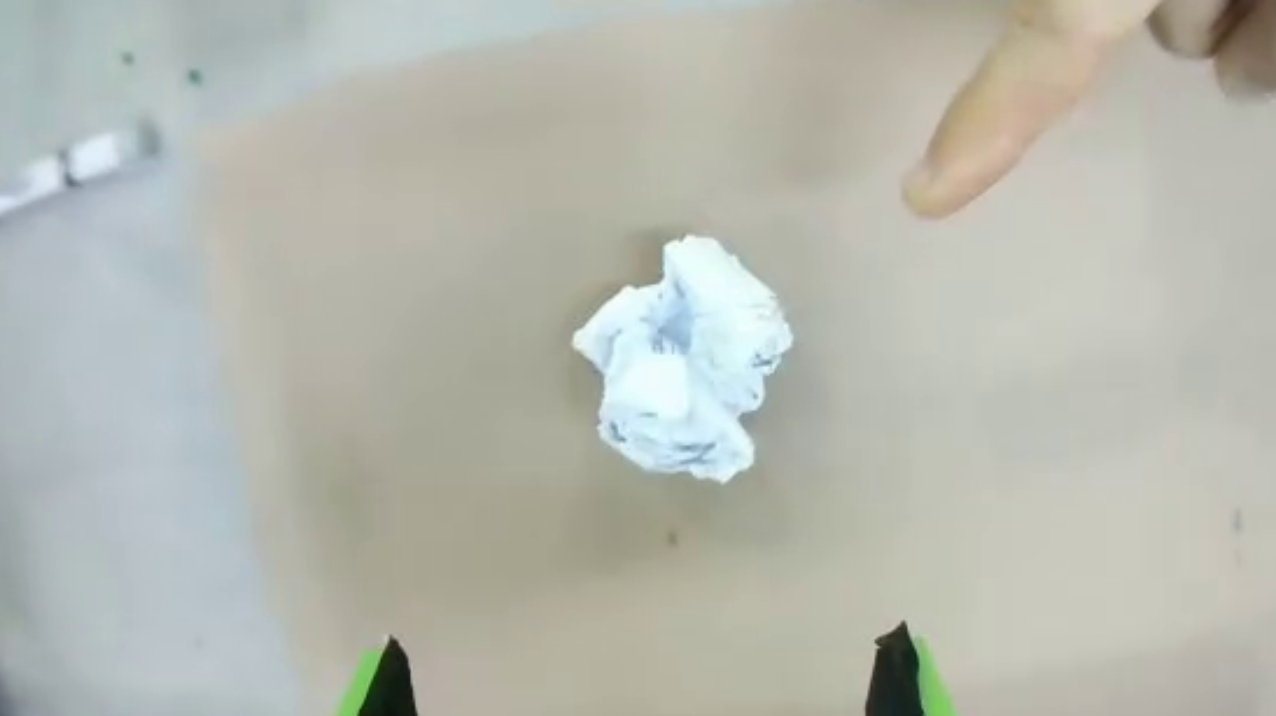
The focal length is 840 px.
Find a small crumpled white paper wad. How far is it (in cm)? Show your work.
Pixel: (684, 355)
Edge pixels: (612, 448), (770, 290)
Size in pixels = √((770 - 612)² + (448 - 290)²) = 223 px
Physical size ≈ 5.4 cm
Distance from the camera = focal length × physical size / size in pixels = 840 × 5.4 / 223 = 20.3 cm
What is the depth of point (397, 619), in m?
0.25
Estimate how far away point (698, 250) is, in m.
0.19
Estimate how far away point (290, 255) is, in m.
0.23
